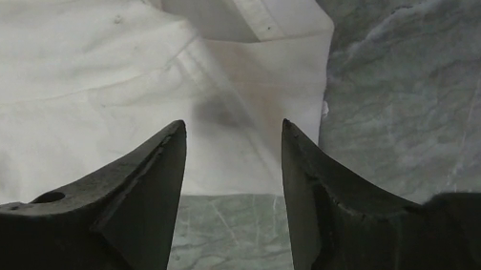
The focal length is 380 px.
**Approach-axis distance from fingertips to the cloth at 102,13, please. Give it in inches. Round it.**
1 in

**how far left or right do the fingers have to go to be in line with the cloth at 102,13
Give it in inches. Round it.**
left by 2 in

